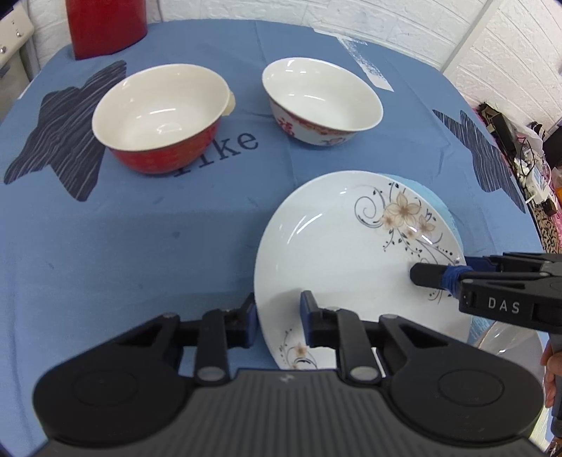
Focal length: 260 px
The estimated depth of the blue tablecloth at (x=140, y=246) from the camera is seventeen centimetres.
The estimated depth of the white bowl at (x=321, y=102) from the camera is twenty-five centimetres.
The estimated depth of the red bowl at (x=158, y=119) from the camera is twenty centimetres.
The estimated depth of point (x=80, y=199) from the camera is sixteen centimetres.
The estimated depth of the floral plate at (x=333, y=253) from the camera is eighteen centimetres.
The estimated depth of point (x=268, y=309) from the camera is fourteen centimetres.
